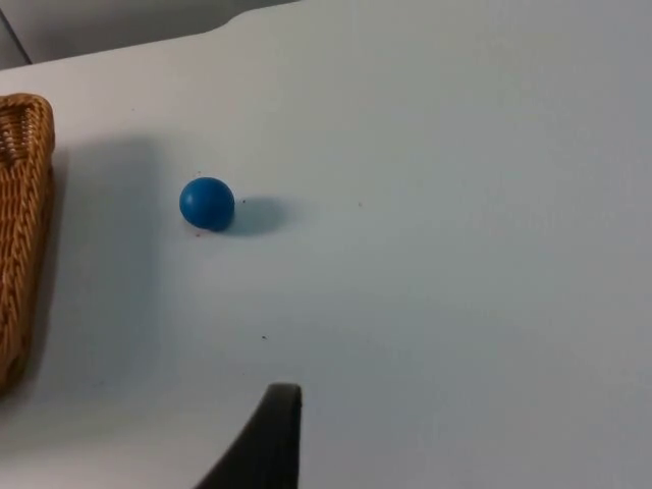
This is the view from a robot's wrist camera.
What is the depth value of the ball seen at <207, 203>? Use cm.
48.0
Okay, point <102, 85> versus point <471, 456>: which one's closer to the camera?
point <471, 456>
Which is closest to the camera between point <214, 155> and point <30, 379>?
point <30, 379>
